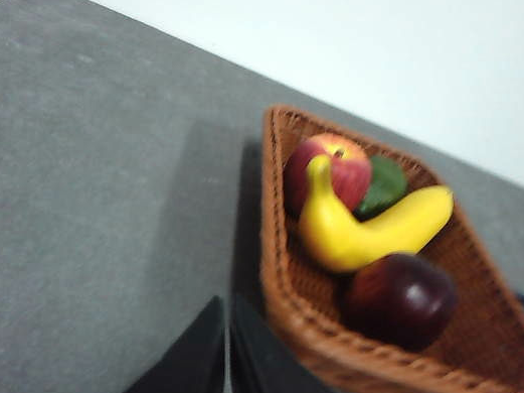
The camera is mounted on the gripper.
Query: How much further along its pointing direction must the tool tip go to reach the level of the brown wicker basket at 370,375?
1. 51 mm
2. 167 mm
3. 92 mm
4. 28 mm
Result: 3
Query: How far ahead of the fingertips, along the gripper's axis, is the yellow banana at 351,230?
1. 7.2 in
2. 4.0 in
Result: 1
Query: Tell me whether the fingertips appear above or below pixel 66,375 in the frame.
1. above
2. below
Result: 1
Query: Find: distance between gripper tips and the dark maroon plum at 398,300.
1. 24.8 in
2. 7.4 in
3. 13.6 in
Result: 2
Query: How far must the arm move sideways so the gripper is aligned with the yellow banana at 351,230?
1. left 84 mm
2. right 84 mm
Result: 2
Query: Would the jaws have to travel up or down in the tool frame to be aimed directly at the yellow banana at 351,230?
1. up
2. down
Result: 2
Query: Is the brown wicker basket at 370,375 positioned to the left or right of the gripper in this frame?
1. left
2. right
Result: 2
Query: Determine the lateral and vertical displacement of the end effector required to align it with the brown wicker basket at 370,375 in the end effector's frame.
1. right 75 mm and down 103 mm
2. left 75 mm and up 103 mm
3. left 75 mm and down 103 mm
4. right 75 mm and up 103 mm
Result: 1
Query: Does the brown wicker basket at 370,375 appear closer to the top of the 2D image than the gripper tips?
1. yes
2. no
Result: 2
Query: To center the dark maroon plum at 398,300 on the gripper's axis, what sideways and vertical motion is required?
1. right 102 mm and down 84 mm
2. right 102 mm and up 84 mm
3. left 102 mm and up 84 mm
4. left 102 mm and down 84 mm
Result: 1
